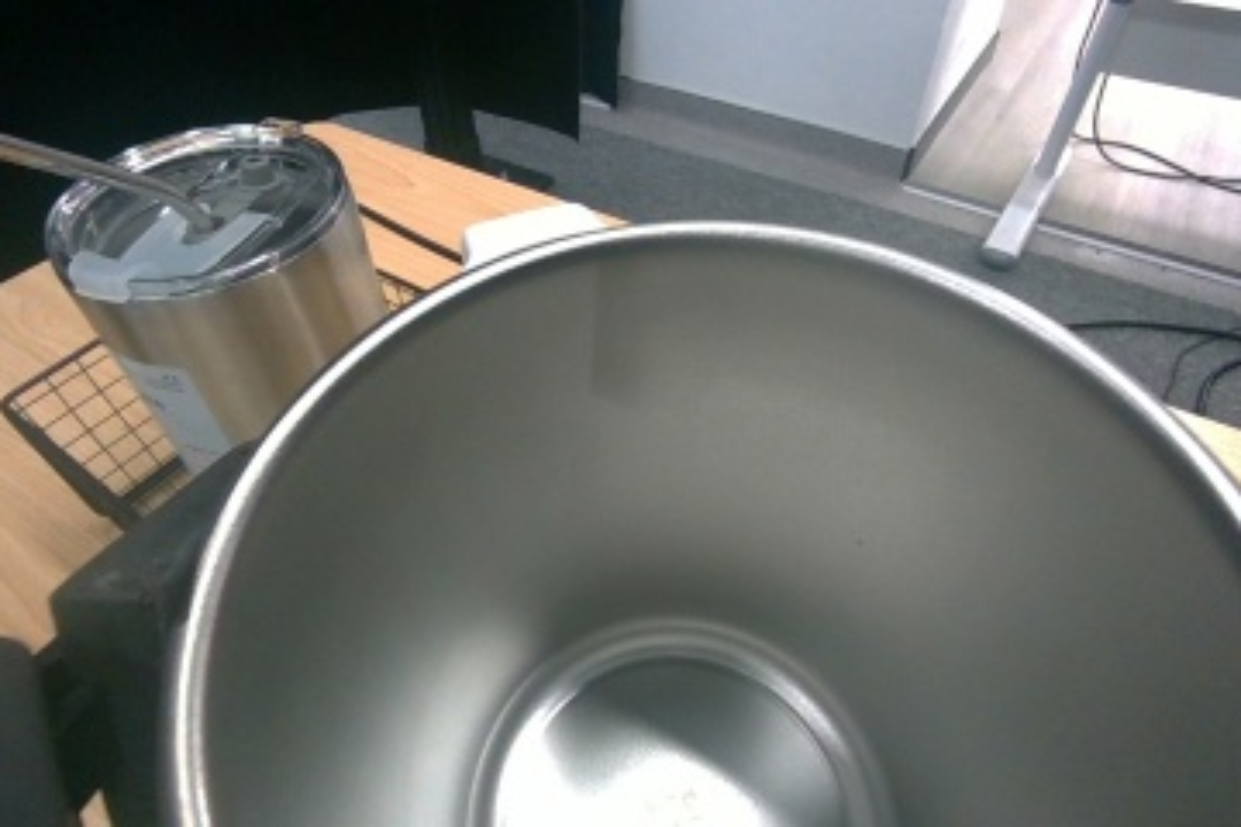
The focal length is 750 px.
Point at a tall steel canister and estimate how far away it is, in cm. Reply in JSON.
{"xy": [222, 308], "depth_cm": 20.8}
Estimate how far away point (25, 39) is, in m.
0.86
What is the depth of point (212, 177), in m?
0.23
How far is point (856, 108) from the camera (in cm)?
178.0
